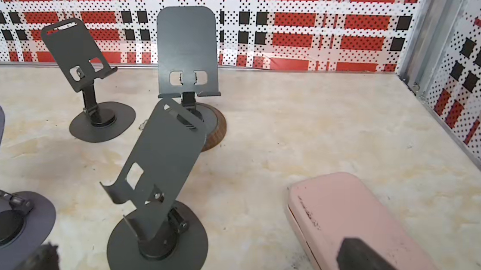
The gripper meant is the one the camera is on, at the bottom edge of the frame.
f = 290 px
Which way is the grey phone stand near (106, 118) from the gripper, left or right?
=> left
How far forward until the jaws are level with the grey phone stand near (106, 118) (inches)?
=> approx. 10.9 inches
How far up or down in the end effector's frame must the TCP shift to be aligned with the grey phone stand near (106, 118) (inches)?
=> down by 4.3 inches
